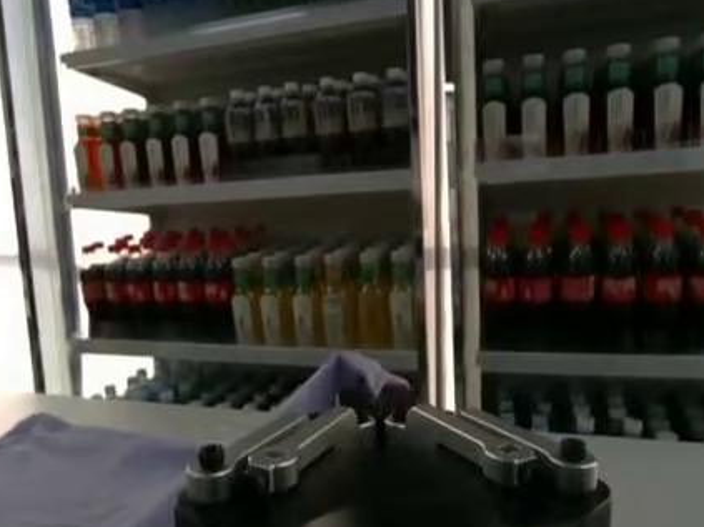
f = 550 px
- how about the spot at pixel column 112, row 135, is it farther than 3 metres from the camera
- no
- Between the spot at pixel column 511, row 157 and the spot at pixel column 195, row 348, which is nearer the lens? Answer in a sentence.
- It looks like the spot at pixel column 511, row 157 is nearer.
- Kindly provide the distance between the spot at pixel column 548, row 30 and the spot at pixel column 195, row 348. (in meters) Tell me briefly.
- Close to 1.06 metres.
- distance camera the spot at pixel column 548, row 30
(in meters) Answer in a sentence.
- Its depth is about 1.23 metres.
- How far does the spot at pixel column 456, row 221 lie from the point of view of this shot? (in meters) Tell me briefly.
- Close to 0.97 metres.
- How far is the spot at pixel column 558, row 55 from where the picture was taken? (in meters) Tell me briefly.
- About 1.26 metres.
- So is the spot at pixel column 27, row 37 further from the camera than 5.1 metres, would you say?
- no
